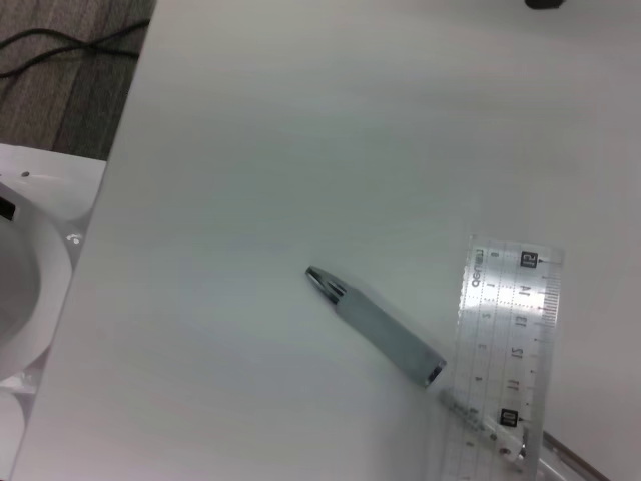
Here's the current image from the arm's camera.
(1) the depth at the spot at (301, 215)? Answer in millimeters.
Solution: 221 millimeters
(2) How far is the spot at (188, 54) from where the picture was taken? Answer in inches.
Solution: 9 inches
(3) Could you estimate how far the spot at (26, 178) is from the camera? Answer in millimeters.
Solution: 781 millimeters
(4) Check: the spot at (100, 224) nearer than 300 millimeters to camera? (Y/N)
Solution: Y
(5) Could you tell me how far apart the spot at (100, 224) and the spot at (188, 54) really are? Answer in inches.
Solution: 3 inches
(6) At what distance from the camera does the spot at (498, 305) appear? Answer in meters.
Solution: 0.20 meters
